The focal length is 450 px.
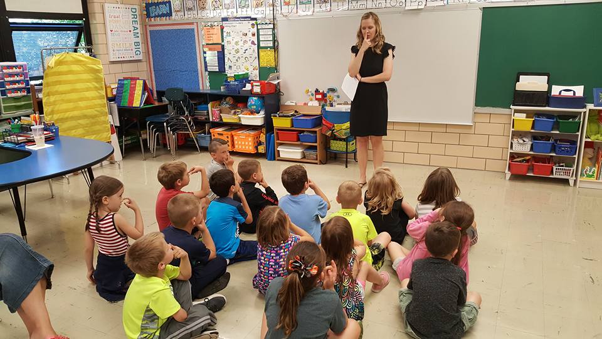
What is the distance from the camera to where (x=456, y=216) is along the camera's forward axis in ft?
8.09

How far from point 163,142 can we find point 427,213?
513 centimetres

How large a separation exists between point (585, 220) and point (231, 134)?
4.35 m

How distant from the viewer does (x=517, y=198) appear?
4406 millimetres

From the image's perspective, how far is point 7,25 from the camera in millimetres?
5492

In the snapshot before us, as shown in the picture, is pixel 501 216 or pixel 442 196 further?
pixel 501 216

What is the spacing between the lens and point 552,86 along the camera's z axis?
4.82 meters

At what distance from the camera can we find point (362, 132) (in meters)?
4.67

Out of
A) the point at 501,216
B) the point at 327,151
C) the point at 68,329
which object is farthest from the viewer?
the point at 327,151

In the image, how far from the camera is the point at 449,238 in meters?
2.12

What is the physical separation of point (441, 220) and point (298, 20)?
4.07 meters

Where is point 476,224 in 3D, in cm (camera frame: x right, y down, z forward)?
(143, 45, 364)

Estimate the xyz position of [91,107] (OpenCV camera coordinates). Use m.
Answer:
(-2.57, -0.76, 5.46)

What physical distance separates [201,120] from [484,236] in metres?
4.47

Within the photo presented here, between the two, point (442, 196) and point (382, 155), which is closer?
point (442, 196)

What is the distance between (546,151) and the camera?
15.7 feet

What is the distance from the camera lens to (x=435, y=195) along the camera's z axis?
3082 millimetres

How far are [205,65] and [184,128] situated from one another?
1.06 m

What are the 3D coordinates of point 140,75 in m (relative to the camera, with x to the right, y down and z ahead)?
(-2.58, -1.51, 7.18)

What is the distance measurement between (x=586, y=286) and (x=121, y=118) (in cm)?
597

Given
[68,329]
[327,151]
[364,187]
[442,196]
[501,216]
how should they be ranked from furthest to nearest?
1. [327,151]
2. [364,187]
3. [501,216]
4. [442,196]
5. [68,329]

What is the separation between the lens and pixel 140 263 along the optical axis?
6.47ft

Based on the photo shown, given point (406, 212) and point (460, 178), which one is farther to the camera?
point (460, 178)
